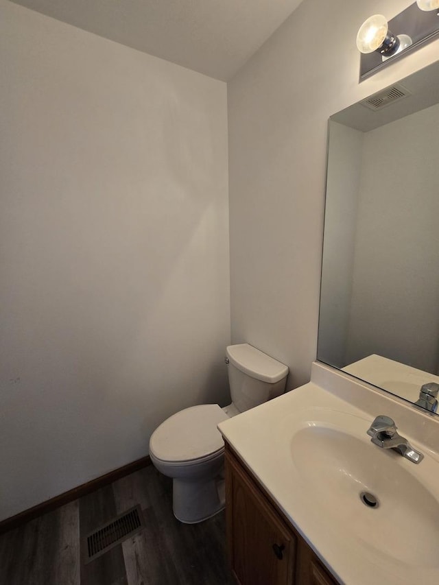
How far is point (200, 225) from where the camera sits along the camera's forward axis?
1.57 metres

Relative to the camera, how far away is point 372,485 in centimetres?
73

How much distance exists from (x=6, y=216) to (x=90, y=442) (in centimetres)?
132

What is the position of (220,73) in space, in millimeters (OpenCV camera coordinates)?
(6, -1307, 1414)

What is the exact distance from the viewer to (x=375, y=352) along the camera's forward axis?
3.06ft

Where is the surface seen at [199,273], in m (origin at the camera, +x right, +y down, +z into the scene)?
(-0.14, -0.13, 1.62)

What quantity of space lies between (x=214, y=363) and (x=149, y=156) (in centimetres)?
143

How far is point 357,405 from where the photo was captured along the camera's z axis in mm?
925

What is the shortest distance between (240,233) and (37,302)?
3.94 feet

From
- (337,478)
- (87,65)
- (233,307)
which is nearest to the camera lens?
(337,478)

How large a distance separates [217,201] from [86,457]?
182 cm

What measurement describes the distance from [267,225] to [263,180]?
25 cm

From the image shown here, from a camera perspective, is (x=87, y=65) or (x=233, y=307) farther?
(x=233, y=307)

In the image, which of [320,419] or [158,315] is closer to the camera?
[320,419]

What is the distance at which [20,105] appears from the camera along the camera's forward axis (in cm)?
106

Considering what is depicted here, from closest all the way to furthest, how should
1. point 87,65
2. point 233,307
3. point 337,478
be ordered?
1. point 337,478
2. point 87,65
3. point 233,307

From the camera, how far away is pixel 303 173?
1.09 m

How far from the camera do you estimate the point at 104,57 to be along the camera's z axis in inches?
46.6

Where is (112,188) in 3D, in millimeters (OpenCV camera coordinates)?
(-580, -563, 1291)

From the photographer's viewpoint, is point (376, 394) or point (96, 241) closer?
point (376, 394)

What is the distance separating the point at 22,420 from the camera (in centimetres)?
125

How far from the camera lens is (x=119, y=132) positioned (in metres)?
1.26

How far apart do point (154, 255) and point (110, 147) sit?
602mm
